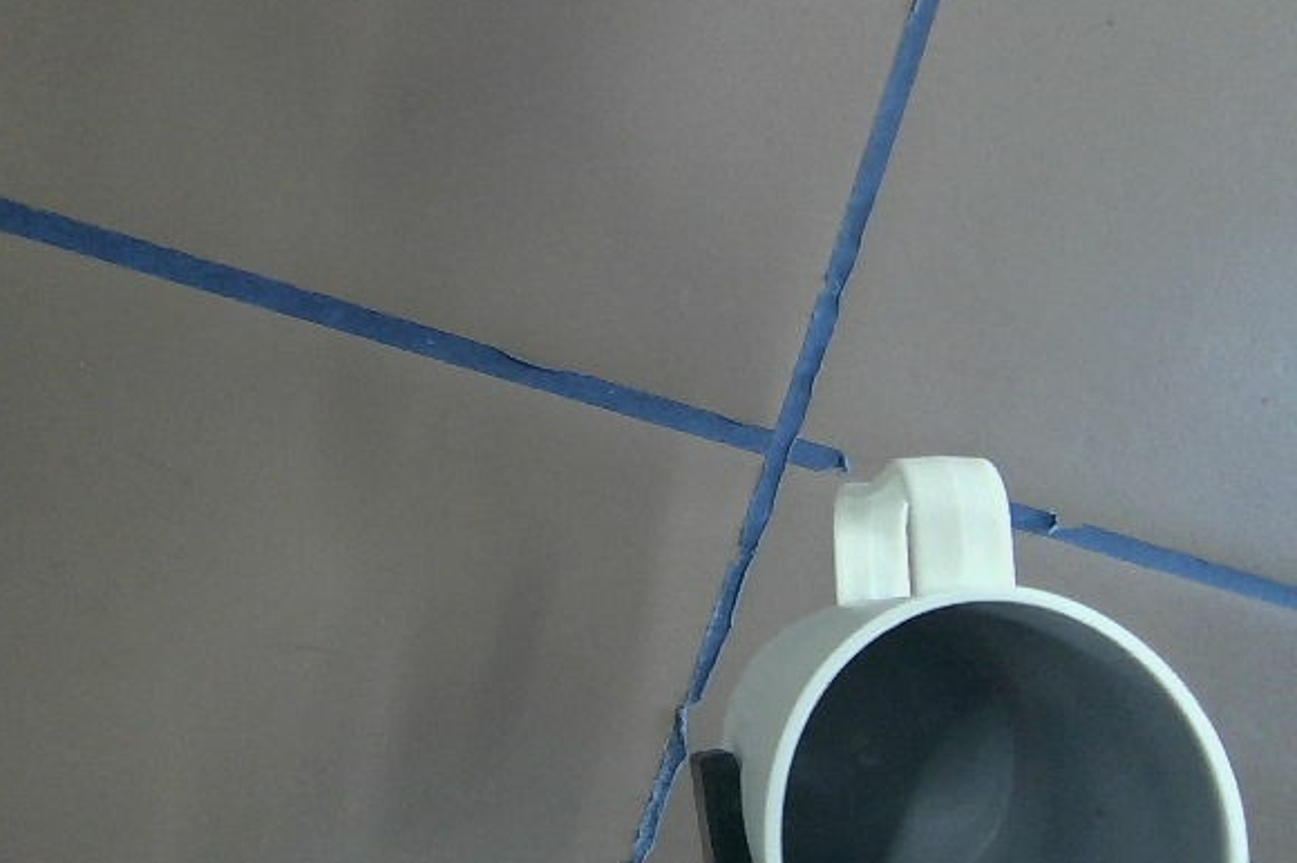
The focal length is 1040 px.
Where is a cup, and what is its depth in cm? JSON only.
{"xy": [987, 783], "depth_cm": 21.7}
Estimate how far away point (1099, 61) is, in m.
0.387
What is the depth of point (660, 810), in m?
0.403
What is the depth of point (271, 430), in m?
0.347
